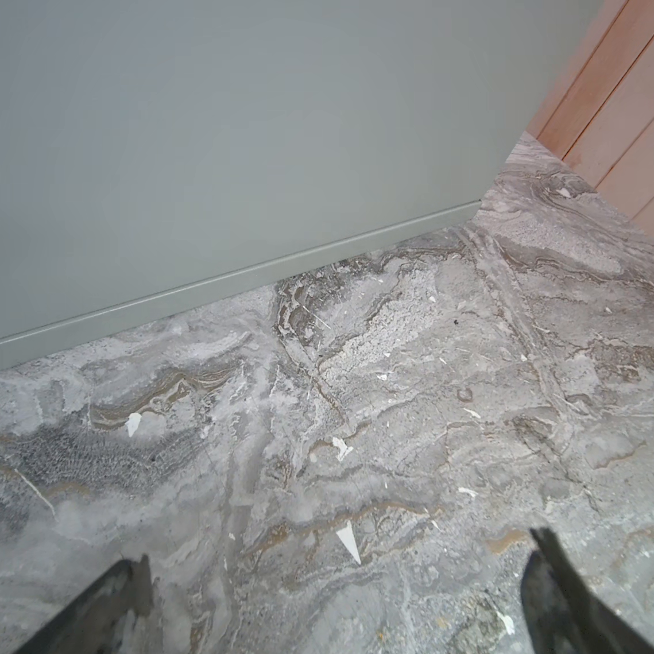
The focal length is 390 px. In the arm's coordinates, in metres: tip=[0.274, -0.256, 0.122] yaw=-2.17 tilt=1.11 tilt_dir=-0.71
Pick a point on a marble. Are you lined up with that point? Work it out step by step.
Marble: at (338, 549)
Spot straight below the gripper: (271, 619)
Offset right in the picture ≈ 0.033 m
Offset up in the picture ≈ 0.030 m
Picture right, in the arm's axes = (cos(yaw), sin(yaw)) = (cos(-2.17), sin(-2.17)) = (-0.564, -0.826)
Picture up, in the arm's axes = (-sin(yaw), cos(yaw)) = (0.826, -0.564)
Move = offset right × picture right + offset up × picture up = 0.033 × (-0.564, -0.826) + 0.030 × (0.826, -0.564) = (0.006, -0.044) m
New position = tip + move = (0.274, -0.256) + (0.006, -0.044) = (0.280, -0.300) m
Length of the move = √(0.006² + (-0.044)²) = 0.044 m
Lined up (within 0.02 m)? 0.044 ≥ 0.02, so no
